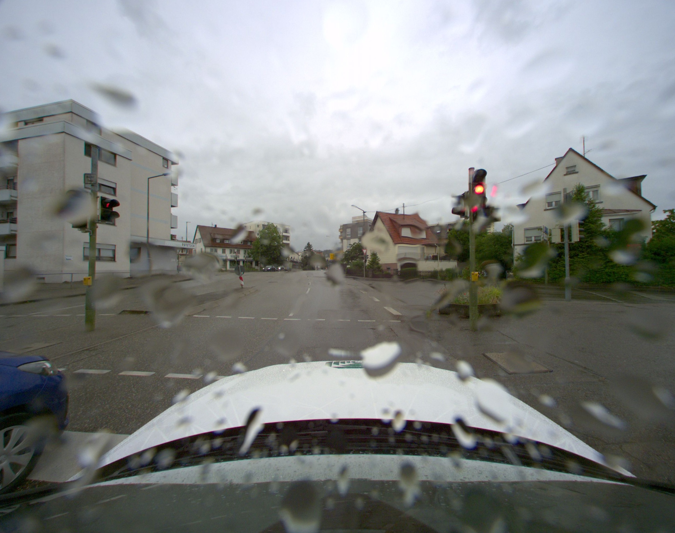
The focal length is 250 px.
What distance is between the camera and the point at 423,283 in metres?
20.6

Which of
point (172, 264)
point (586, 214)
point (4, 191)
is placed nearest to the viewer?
point (586, 214)

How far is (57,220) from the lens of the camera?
20086mm

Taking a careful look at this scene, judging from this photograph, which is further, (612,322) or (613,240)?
(613,240)

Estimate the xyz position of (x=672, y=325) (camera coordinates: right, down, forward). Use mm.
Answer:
(6757, 1221, 5177)

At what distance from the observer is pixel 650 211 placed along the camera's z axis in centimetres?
1816

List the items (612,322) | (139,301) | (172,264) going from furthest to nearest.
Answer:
(172,264)
(139,301)
(612,322)

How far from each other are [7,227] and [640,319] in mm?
37409

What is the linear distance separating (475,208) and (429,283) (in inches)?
644

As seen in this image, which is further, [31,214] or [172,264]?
[172,264]

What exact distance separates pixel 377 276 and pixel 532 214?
53.1 ft

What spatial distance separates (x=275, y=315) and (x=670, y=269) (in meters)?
23.7

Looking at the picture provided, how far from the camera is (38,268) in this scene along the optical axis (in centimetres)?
2043

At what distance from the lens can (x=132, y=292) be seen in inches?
551

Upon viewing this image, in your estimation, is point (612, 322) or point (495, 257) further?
point (495, 257)

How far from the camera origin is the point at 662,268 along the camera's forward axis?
624 inches

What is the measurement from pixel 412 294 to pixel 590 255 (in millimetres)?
15149

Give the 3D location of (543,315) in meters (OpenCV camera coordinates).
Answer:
(5.22, 1.30, 6.55)

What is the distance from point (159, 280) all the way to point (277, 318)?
20.2 m

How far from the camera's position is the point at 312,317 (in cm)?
760

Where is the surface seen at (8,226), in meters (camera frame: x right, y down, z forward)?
(-27.19, -3.14, 20.58)

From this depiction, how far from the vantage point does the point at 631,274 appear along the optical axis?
16588 mm

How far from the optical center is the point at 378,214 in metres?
35.4
